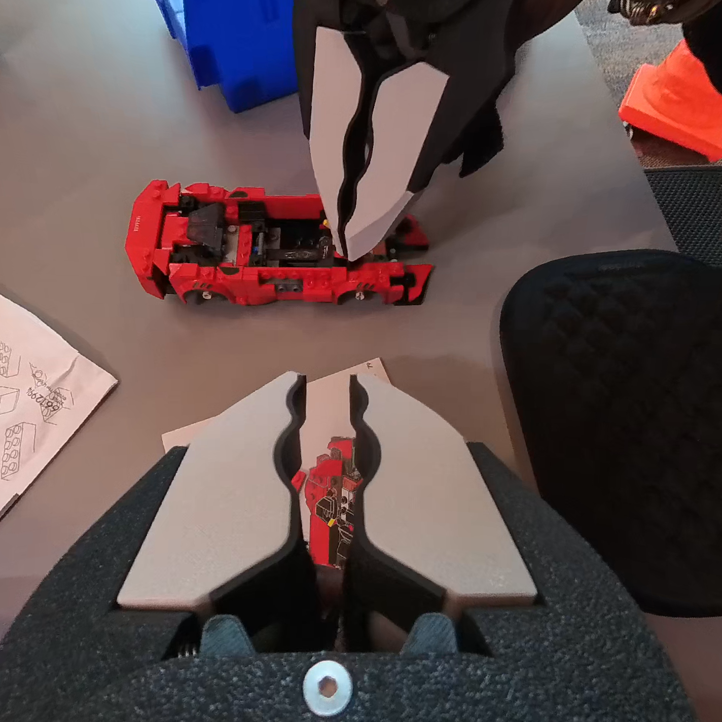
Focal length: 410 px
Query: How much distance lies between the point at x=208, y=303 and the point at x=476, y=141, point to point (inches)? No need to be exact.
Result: ~6 inches.
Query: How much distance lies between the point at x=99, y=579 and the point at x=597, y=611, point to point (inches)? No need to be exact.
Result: ~3 inches.
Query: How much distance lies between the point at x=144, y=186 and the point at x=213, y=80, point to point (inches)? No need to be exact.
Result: ~3 inches.
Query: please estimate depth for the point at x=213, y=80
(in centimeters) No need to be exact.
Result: ~29 centimeters.
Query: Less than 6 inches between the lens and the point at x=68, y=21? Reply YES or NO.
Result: NO.
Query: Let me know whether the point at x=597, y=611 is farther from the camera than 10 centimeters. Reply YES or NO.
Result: NO.
